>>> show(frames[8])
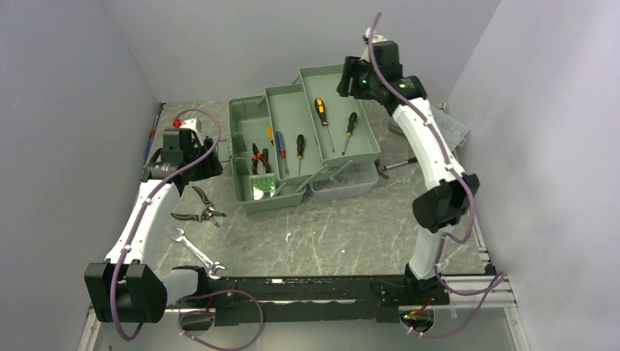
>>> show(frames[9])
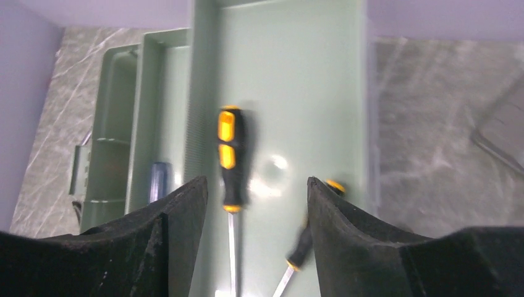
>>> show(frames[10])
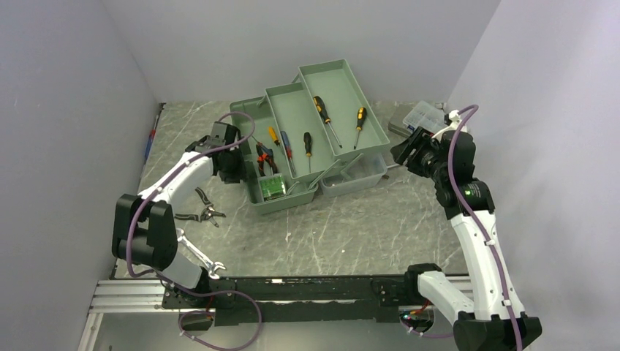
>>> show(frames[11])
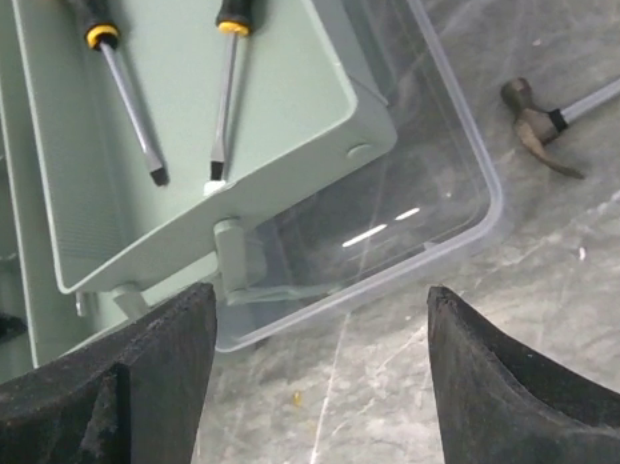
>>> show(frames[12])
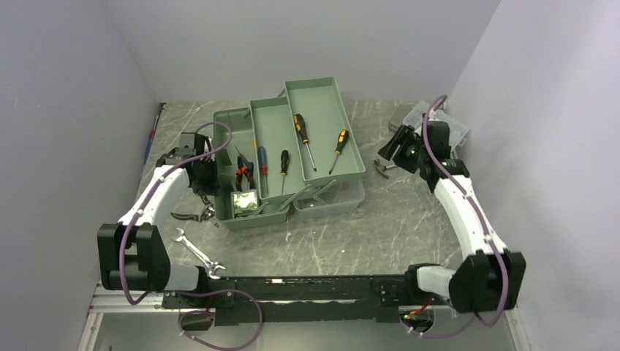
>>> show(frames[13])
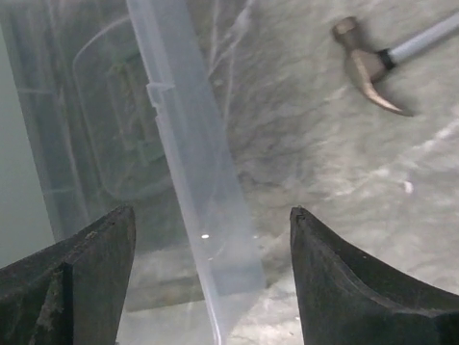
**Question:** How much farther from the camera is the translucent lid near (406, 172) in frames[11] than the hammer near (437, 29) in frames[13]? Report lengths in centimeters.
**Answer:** 17.8 centimeters

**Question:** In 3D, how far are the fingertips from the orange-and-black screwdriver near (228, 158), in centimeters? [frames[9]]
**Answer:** 11.2 centimeters

